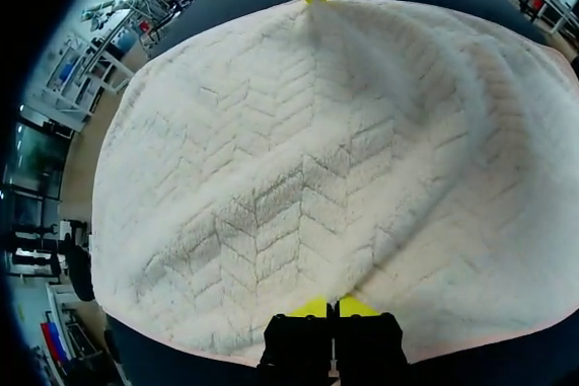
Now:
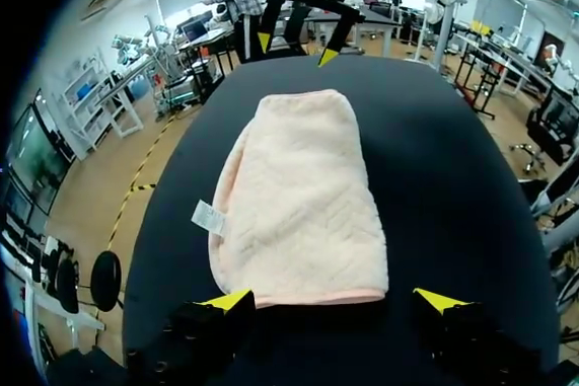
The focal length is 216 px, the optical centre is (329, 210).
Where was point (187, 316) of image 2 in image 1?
on the gripper
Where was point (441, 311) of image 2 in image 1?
on the gripper
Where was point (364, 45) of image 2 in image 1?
out of view
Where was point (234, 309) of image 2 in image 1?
on the gripper
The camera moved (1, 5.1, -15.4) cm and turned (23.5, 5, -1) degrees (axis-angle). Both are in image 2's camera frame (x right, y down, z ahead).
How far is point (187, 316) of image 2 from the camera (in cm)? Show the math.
In image 1: it moves with the camera, so can't triangulate
Depth by eye ~ 6.3 cm
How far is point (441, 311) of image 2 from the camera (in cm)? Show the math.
In image 1: it moves with the camera, so can't triangulate
Depth by eye ~ 7.3 cm
